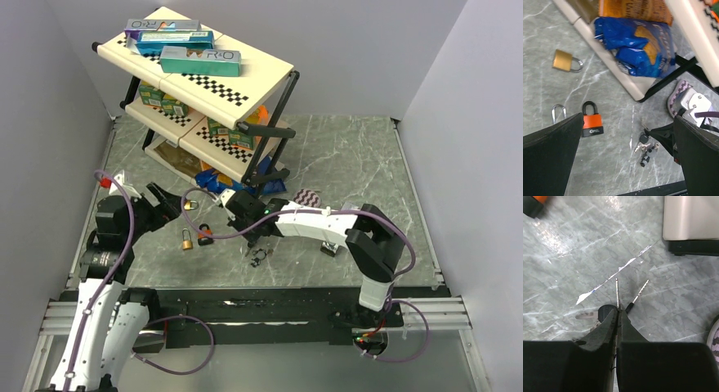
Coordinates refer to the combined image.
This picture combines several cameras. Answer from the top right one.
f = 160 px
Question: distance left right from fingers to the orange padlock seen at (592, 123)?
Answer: Left by 8.1 cm

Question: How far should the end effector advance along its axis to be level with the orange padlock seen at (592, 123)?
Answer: ~8.6 cm

